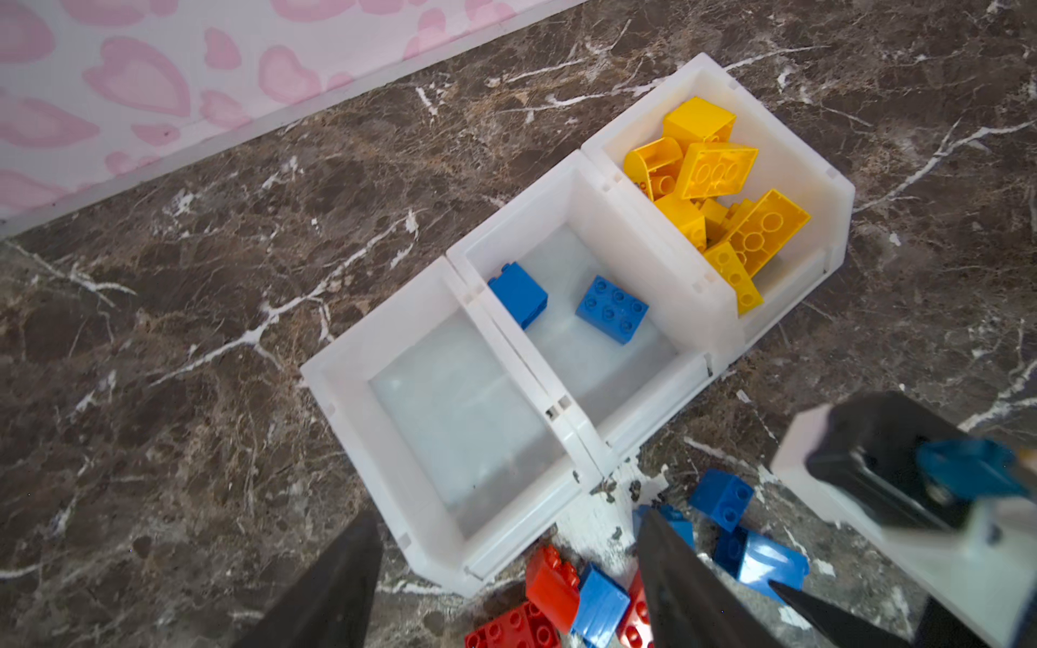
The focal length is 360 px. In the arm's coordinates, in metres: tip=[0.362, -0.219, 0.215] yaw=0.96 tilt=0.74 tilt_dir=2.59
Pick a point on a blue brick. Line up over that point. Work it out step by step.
Blue brick: pixel (721, 495)
Where the gripper would land: (520, 461)
Offset right in the picture ≈ 0.136 m
Offset up in the picture ≈ -0.017 m
Picture right, in the arm's axes = (cos(yaw), sin(yaw)) = (cos(0.96), sin(0.96)) = (0.574, 0.819)
Picture up, in the arm's axes = (-sin(yaw), cos(yaw)) = (-0.819, 0.574)
Move = offset right · picture right + offset up · picture up = 0.136 · (0.574, 0.819) + (-0.017) · (-0.819, 0.574) = (0.092, 0.102) m
Goal = tip + move = (0.362, -0.219) + (0.092, 0.102) = (0.454, -0.117) m
Distance to move = √(0.092² + 0.102²) = 0.137 m
Lined up before moving (within 0.02 m)? 0.137 ≥ 0.02, so no
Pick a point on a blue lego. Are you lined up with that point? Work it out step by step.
Blue lego: pixel (610, 309)
Where the gripper would land: (520, 461)
Offset right in the picture ≈ 0.073 m
Offset up in the picture ≈ 0.110 m
Picture right, in the arm's axes = (cos(yaw), sin(yaw)) = (cos(0.96), sin(0.96)) = (0.574, 0.819)
Picture up, in the arm's axes = (-sin(yaw), cos(yaw)) = (-0.819, 0.574)
Move = offset right · picture right + offset up · picture up = 0.073 · (0.574, 0.819) + 0.110 · (-0.819, 0.574) = (-0.048, 0.123) m
Goal = tip + move = (0.362, -0.219) + (-0.048, 0.123) = (0.314, -0.096) m
Distance to move = √((-0.048)² + 0.123²) = 0.132 m
Lined up (within 0.02 m)? 0.132 ≥ 0.02, so no
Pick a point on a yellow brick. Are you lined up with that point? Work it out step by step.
Yellow brick: pixel (721, 257)
Where the gripper would land: (520, 461)
Offset right in the picture ≈ 0.146 m
Offset up in the picture ≈ 0.133 m
Picture right, in the arm's axes = (cos(yaw), sin(yaw)) = (cos(0.96), sin(0.96)) = (0.574, 0.819)
Picture up, in the arm's axes = (-sin(yaw), cos(yaw)) = (-0.819, 0.574)
Move = offset right · picture right + offset up · picture up = 0.146 · (0.574, 0.819) + 0.133 · (-0.819, 0.574) = (-0.025, 0.196) m
Goal = tip + move = (0.362, -0.219) + (-0.025, 0.196) = (0.337, -0.023) m
Distance to move = √((-0.025)² + 0.196²) = 0.198 m
Lined up (within 0.02 m)? 0.198 ≥ 0.02, so no
